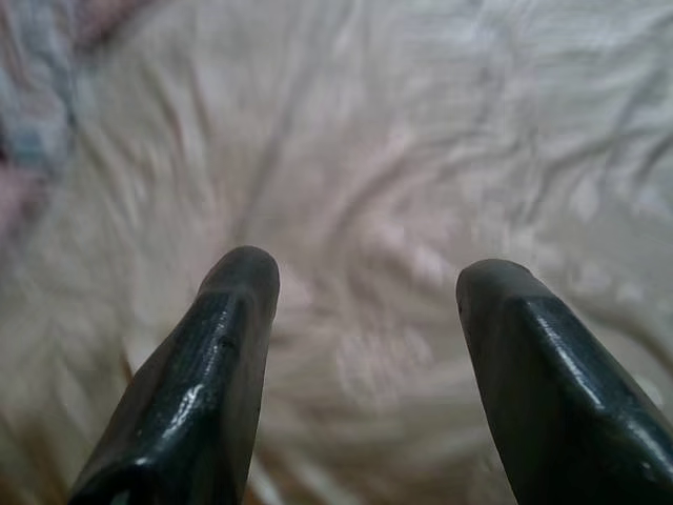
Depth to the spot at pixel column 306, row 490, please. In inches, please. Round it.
Roughly 10 in from the viewpoint.
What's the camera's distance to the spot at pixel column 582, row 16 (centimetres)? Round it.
The spot at pixel column 582, row 16 sits about 44 cm away.
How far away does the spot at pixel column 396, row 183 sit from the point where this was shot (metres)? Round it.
It's about 0.34 m away.
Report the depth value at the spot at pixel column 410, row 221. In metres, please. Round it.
The spot at pixel column 410, row 221 sits about 0.32 m away.
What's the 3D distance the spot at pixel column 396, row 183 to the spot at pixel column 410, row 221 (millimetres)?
I'd say 38 mm.
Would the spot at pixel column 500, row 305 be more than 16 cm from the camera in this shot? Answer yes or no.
No
